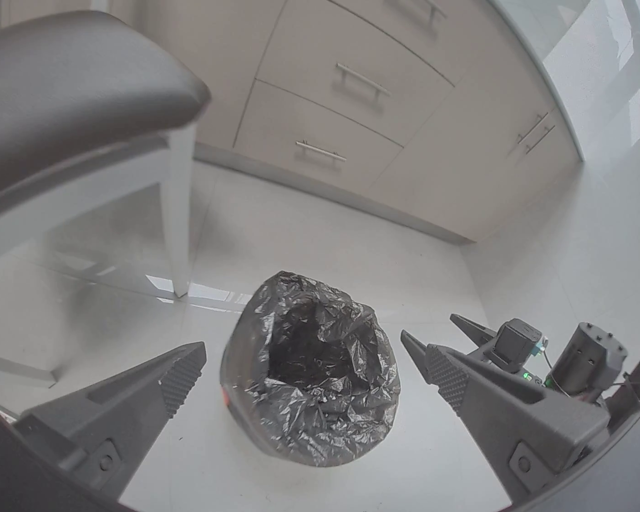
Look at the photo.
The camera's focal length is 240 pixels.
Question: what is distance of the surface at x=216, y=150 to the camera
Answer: 65.4 cm

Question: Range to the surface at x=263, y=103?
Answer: 49.6 cm

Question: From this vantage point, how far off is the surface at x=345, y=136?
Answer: 59.8 cm

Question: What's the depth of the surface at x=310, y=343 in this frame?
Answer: 40.0 cm

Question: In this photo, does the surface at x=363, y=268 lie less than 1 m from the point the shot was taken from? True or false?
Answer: true

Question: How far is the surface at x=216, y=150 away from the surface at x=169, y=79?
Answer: 62.0 cm

